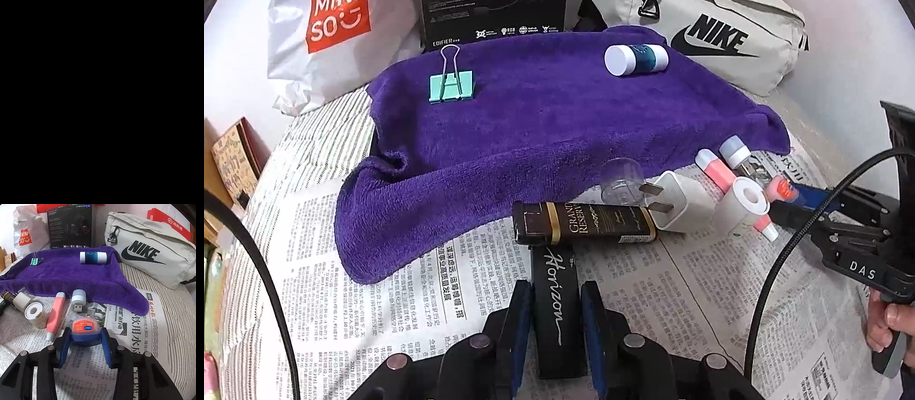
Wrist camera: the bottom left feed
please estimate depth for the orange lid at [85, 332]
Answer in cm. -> 10.6 centimeters
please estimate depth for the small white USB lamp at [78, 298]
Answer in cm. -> 13.9 centimeters
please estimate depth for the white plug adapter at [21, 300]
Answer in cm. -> 13.1 centimeters
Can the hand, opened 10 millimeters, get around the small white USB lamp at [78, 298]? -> No
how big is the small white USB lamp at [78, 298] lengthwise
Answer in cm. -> 3.6 centimeters
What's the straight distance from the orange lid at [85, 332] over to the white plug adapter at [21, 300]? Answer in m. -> 0.118 meters
